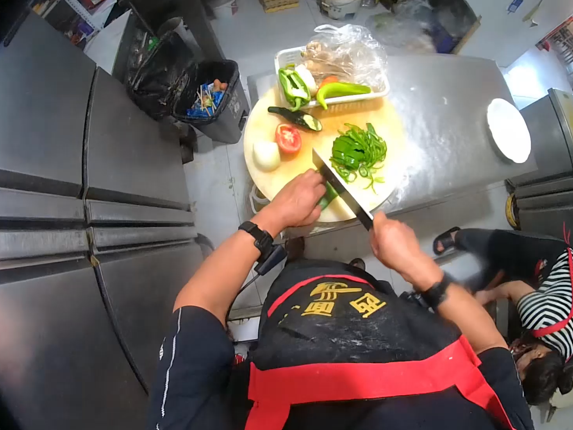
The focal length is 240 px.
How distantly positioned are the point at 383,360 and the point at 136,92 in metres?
1.212

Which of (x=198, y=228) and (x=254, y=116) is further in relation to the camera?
(x=198, y=228)

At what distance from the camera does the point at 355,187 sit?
1.804ft

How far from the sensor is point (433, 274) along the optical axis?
0.328 meters

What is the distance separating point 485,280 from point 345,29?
125.8 cm

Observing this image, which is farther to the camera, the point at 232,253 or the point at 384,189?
the point at 384,189

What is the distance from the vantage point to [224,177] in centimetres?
148.8

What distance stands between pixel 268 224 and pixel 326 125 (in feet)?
1.004

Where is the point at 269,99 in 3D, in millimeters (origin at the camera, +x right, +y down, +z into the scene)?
(-52, -308, 591)

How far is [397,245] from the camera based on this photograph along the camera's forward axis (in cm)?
36.7

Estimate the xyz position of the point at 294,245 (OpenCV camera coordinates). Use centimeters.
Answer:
(4.8, 17.7, 140.6)

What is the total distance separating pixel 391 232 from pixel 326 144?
0.944ft

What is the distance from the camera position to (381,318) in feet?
0.989

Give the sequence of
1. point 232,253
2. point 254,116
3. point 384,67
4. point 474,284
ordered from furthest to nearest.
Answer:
1. point 474,284
2. point 254,116
3. point 384,67
4. point 232,253

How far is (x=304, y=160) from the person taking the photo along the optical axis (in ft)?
1.870

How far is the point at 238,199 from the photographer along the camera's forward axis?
1.434 meters

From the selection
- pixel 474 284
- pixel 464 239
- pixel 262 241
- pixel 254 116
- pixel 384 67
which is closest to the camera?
pixel 262 241

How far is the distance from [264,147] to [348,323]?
414mm

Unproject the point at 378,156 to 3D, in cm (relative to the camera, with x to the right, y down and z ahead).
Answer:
(21.9, -14.4, 54.1)

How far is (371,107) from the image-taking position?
57.1 centimetres

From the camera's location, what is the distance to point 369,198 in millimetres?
540

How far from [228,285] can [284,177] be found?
1.006 ft
